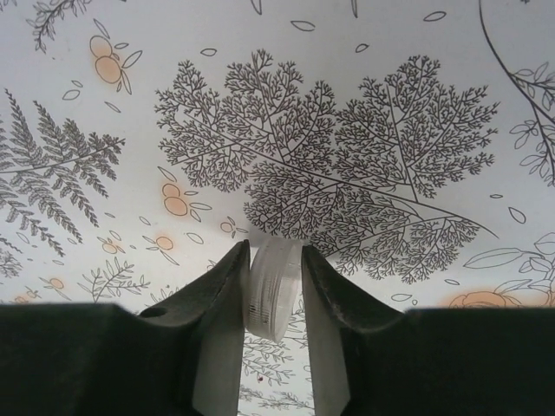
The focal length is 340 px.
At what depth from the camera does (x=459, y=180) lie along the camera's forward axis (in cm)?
12.0

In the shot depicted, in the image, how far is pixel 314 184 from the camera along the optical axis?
0.132 m

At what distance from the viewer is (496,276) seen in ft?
0.447

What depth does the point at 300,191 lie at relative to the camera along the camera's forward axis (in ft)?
0.444

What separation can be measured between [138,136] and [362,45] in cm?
9.2

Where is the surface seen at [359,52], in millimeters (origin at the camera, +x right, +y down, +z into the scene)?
(25, -48, 106)

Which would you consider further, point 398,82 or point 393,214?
point 393,214

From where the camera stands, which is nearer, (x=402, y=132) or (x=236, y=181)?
(x=402, y=132)

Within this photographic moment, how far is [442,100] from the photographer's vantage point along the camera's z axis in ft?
0.354

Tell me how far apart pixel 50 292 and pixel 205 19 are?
19.0 centimetres

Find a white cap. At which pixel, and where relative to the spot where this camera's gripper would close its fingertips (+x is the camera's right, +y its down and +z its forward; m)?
[270,299], offset (-0.001, 0.017, -0.015)

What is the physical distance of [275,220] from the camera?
0.476 ft

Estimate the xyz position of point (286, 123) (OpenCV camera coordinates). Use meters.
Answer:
(0.003, -0.030, 0.123)

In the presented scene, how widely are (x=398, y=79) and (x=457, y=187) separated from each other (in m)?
0.045

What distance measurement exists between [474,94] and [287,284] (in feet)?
0.317

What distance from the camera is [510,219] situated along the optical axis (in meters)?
0.123

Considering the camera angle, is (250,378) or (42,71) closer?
(42,71)

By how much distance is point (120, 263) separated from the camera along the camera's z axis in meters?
0.180
